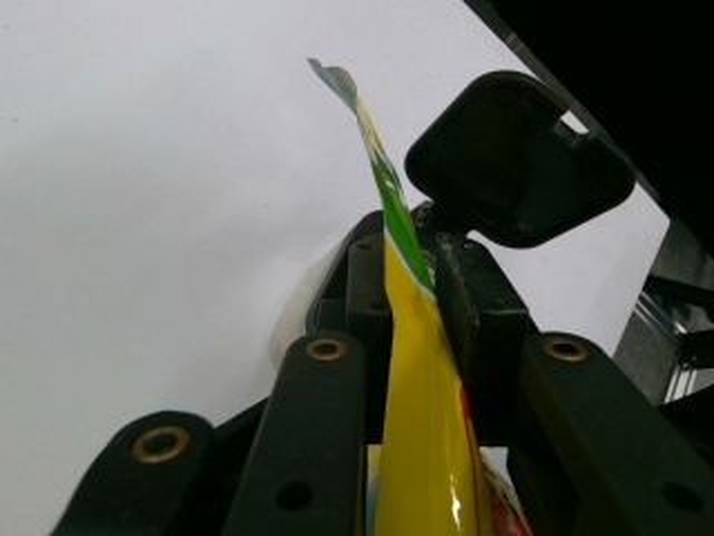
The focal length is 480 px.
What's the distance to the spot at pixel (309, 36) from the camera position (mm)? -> 332
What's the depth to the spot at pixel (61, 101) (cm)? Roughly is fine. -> 26
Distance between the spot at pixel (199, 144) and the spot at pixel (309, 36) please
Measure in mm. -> 117
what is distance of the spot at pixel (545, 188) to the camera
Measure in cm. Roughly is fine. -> 19
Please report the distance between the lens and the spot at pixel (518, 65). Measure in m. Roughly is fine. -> 0.41
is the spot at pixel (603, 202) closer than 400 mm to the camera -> yes
